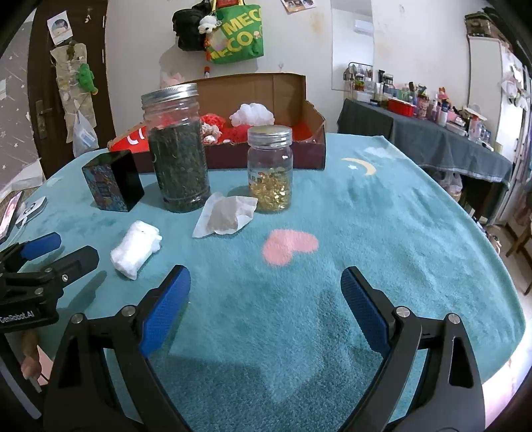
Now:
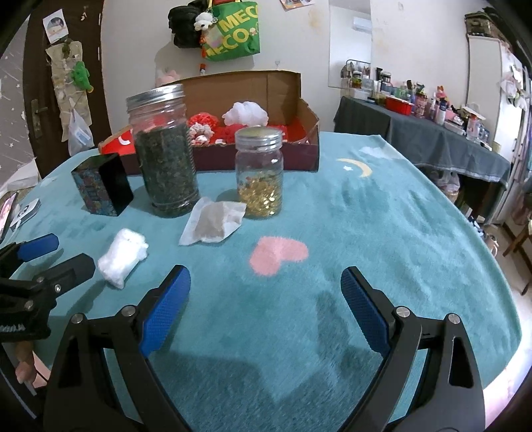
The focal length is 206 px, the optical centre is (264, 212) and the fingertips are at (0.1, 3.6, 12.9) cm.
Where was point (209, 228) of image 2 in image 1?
[222, 222]
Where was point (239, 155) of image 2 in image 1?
[251, 151]
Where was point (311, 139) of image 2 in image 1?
[318, 138]
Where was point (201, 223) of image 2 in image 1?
[213, 217]
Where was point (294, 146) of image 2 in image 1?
[301, 145]
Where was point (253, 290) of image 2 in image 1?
[267, 279]
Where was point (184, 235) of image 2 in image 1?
[197, 229]
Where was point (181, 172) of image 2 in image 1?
[194, 168]
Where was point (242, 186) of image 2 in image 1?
[253, 181]
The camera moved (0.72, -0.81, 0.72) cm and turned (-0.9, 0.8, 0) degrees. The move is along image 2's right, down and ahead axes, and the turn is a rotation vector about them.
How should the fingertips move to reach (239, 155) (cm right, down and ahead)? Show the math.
Same point in image 1: (251, 151)
Lens distortion: small
With the camera's turn undone = (251, 151) rotated by (0.9, -0.8, 0) degrees = (248, 147)
Parallax in x = 248 - 239 = 9 px, too small to triangulate
Depth by eye: about 16.7 cm
Right of the camera: about -2.1 cm
Down from the camera: about -4.8 cm
From the fingertips = (right, down, depth) - fingertips = (-2.1, -4.8, 16.7) - (0.1, 3.6, 12.9) = (-2.2, -8.4, 3.8) cm
Would closing now pinch that exact spot? no
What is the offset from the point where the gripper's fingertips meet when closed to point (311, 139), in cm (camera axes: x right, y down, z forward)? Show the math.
Same point in image 1: (318, 138)
Lens distortion: small
With the camera's turn undone = (318, 138) rotated by (0.9, -0.8, 0) degrees = (315, 135)
Parallax in x = 315 - 311 = 4 px, too small to triangulate
Depth by eye: about 23.7 cm
Right of the camera: about 5.8 cm
Down from the camera: about -9.0 cm
From the fingertips = (right, down, depth) - fingertips = (5.8, -9.0, 23.7) - (0.1, 3.6, 12.9) = (5.7, -12.6, 10.8) cm
Would closing now pinch that exact spot? no
